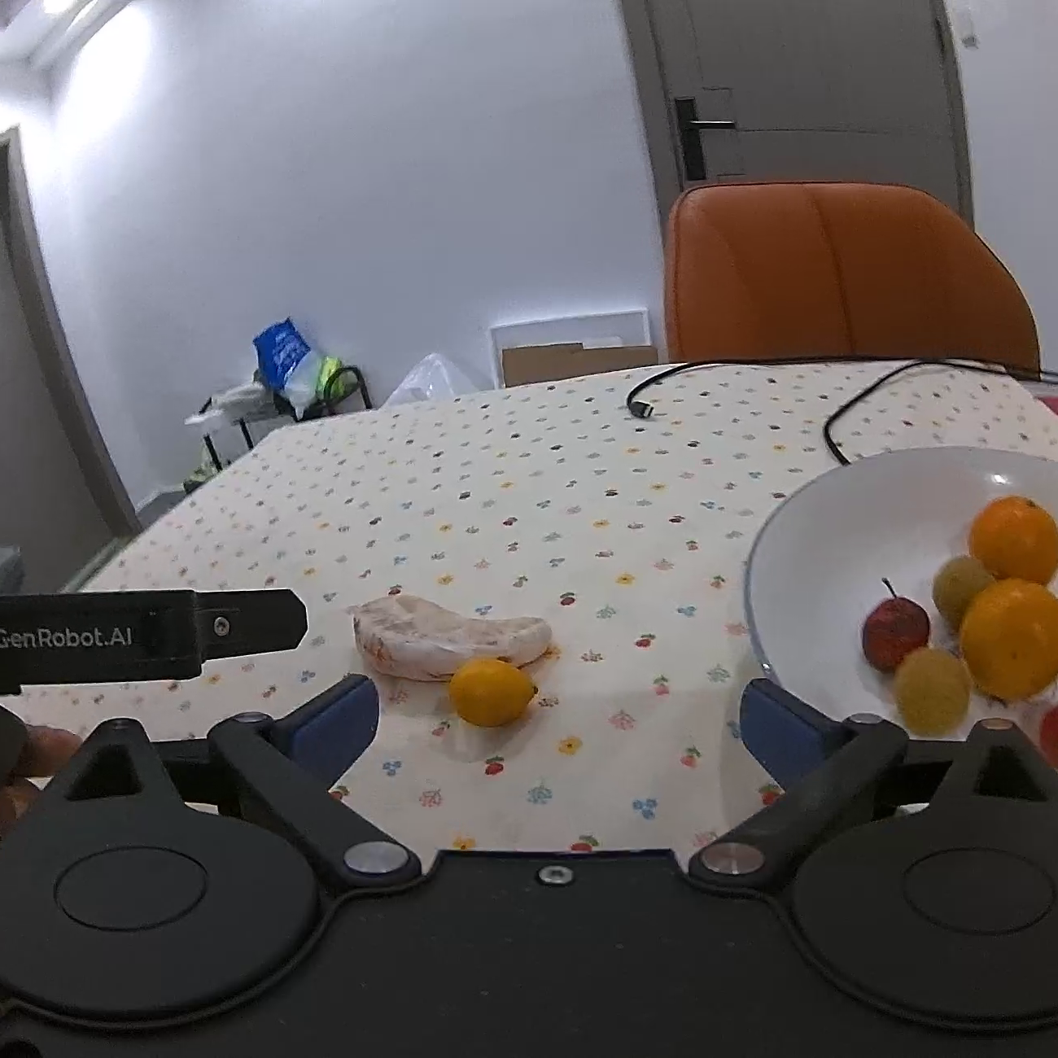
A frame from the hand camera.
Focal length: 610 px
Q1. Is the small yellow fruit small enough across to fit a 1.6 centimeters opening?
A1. No

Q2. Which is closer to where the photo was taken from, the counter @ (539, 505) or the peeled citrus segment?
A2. The peeled citrus segment

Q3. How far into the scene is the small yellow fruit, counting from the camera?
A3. 20.2 centimeters

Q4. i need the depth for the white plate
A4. 21.5 centimeters

